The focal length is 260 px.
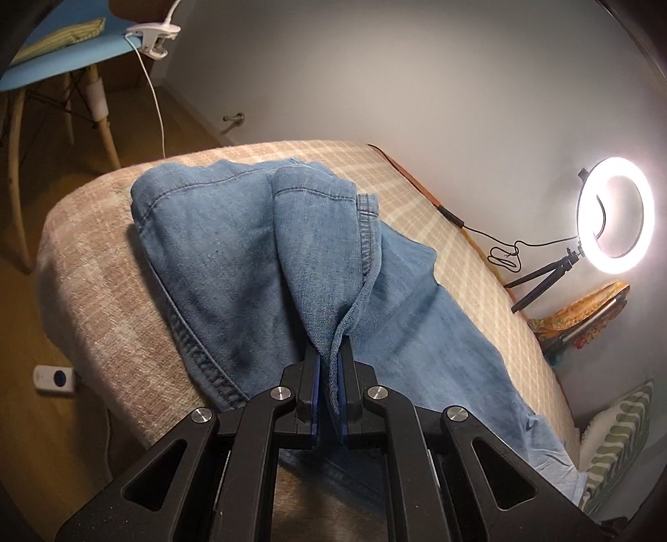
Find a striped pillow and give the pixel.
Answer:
[616,442]

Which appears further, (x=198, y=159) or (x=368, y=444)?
(x=198, y=159)

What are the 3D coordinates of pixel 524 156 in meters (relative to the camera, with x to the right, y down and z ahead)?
(0.421, -0.258, 0.389)

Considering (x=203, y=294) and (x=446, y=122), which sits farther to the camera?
(x=446, y=122)

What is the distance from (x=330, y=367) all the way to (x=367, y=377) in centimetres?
2.0

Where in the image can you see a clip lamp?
(150, 37)

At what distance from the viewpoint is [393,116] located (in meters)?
0.507

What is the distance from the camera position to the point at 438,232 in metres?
0.392

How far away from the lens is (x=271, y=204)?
0.551 ft

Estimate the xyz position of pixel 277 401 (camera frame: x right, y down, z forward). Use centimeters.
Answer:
(-1.6, 4.0, 7.4)

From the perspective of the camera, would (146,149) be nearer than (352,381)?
No

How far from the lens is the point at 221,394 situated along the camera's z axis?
4.07 inches

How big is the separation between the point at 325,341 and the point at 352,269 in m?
0.046

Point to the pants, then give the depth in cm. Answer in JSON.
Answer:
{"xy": [249, 249], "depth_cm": 14.0}

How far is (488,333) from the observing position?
0.300 m

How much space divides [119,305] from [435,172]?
23.91 inches

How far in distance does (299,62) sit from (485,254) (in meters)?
0.702

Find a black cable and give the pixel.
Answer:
(500,249)

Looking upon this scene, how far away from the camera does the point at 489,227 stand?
504 millimetres

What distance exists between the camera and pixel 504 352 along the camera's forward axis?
0.301 metres

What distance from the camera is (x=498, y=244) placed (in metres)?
0.495
